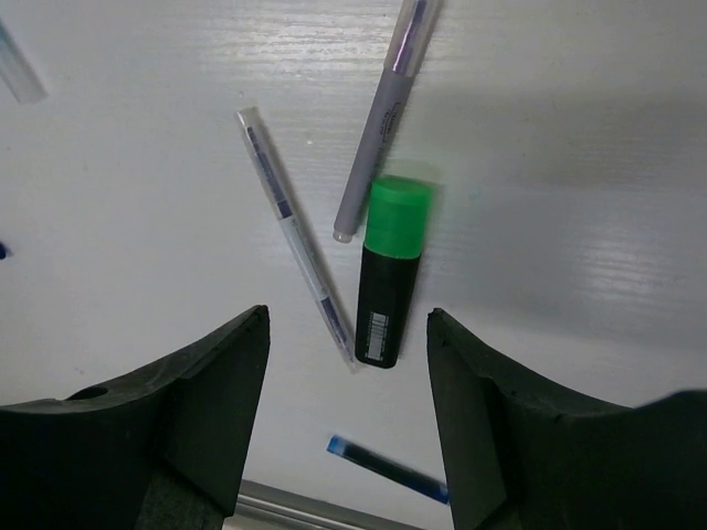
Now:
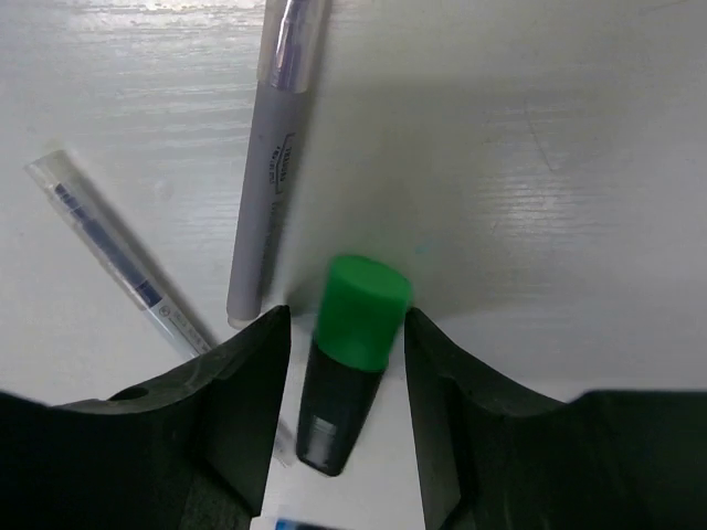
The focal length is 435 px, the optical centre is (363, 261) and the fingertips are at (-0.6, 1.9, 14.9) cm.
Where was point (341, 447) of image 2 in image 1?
[392, 338]
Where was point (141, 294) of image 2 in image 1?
[280, 208]
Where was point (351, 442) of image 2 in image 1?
[400, 330]
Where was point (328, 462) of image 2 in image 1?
[383, 355]
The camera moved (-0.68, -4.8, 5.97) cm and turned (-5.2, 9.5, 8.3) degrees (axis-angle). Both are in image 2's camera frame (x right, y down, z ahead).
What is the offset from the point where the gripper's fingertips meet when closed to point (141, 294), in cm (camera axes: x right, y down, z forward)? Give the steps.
In image 1: (280, 208)
Lens distortion: small
Corrected for the turn = (280, 208) rotated by (5.2, -9.5, -8.3) degrees = (190, 183)
Parallax in y = 183 - 294 = -111 px
Pixels from centre = 183 - 261 = -78 px
Depth = (focal length * move down - pixels from centre * move ahead) / parallax = (435 * (-4.8) - (-78) * 5.97) / (-111) = (-2088 - (-465.66)) / (-111) = -1622.34 / (-111) = 14.6 cm
Right of the camera = (x - centre x) * depth / focal length = (141 - 363) * 14.6 / 435 = -7.5 cm
Down from the camera = (y - centre y) * depth / focal length = (294 - 261) * 14.6 / 435 = 1.1 cm
From the fingertips = (right, down, depth) - fingertips = (-7.5, 1.1, 14.6) - (-0.6, 1.9, 14.9) = (-6.9, -0.8, -0.3) cm
Would the fingertips close on that exact spot? no
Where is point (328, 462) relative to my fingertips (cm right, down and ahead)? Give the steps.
In image 1: (383, 355)
Lens distortion: small
Corrected for the turn = (383, 355) rotated by (5.2, -9.5, -8.3) degrees = (321, 316)
Parallax in y = 316 - 462 = -146 px
Pixels from centre = 316 - 261 = 55 px
Depth = (focal length * move down - pixels from centre * move ahead) / parallax = (435 * (-4.8) - 55 * 5.97) / (-146) = (-2088 - 328.35) / (-146) = -2416.35 / (-146) = 16.6 cm
Right of the camera = (x - centre x) * depth / focal length = (328 - 363) * 16.6 / 435 = -1.3 cm
Down from the camera = (y - centre y) * depth / focal length = (462 - 261) * 16.6 / 435 = 7.7 cm
From the fingertips = (right, down, depth) - fingertips = (-1.3, 7.7, 16.6) - (-0.6, 1.9, 14.9) = (-0.7, 5.8, 1.7) cm
Would the fingertips close on that exact spot? no
